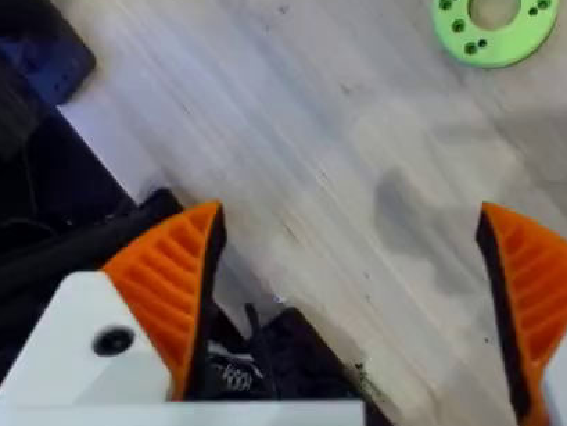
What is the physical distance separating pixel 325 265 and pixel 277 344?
0.288 feet

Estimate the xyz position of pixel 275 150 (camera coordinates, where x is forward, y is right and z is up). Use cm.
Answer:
(45.9, -0.7, 5.6)

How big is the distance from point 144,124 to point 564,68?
1.218 feet

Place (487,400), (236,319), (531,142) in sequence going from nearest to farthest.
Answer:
(531,142) < (487,400) < (236,319)

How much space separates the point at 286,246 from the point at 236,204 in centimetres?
6.1

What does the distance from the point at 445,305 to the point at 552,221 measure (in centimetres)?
11.5

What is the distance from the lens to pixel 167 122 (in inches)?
19.46

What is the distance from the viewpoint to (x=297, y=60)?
435mm

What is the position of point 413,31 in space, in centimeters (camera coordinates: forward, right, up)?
(39.4, 10.4, 14.5)

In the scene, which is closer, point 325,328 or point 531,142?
point 531,142

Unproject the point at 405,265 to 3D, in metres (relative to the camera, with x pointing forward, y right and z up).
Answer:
(0.437, 0.107, -0.046)

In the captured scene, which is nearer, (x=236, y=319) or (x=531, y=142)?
(x=531, y=142)

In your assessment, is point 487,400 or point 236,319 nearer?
point 487,400

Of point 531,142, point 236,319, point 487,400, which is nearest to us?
point 531,142

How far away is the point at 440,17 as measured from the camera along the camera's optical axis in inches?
14.46

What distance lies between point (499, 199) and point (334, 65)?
176 millimetres

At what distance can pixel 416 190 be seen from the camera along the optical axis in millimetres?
419

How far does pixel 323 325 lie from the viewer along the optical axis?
0.479 m

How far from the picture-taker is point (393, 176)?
0.425 metres

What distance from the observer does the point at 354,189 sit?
440mm

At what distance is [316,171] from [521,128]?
0.174 meters

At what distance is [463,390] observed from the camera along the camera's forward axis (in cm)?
44.1

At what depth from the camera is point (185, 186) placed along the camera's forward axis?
1.647 feet
